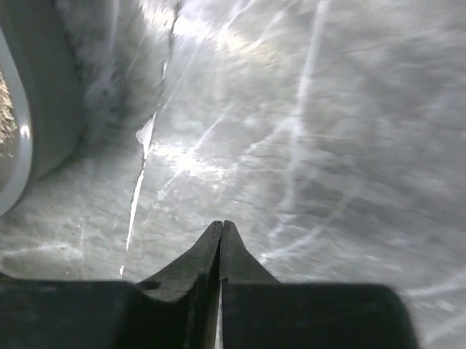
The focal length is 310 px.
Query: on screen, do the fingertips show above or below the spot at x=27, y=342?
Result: above
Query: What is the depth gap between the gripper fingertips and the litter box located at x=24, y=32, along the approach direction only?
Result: 57 mm
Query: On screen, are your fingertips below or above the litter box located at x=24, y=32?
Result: below
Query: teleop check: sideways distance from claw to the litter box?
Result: 87 mm to the left
